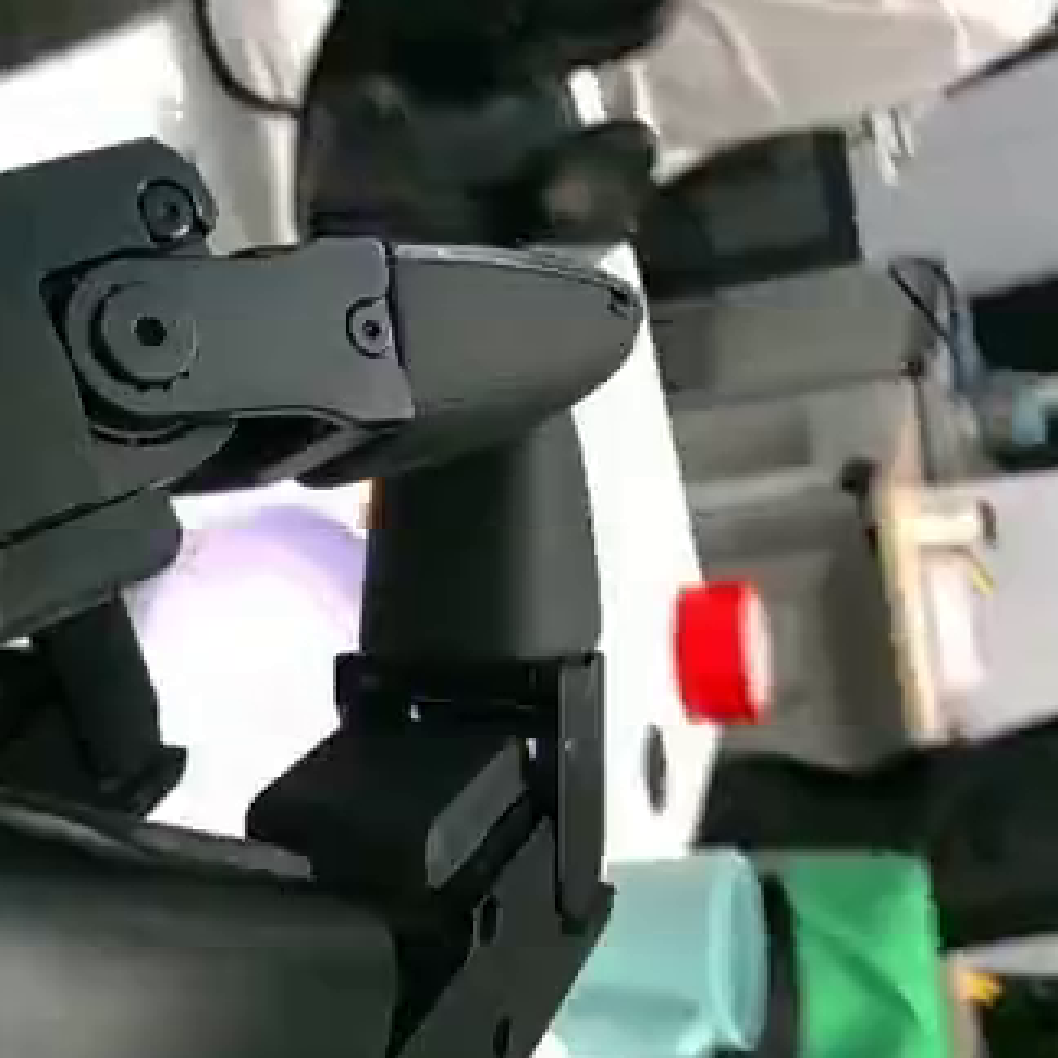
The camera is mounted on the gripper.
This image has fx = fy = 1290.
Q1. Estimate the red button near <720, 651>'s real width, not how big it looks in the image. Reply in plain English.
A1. The width across the red button near <720, 651> works out to 60mm.

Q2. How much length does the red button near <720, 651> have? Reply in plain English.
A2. The real-world length of the red button near <720, 651> comes to approximately 93mm.

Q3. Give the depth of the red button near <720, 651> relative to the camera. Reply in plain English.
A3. Seen from the camera, the red button near <720, 651> lies at a depth of 801mm.

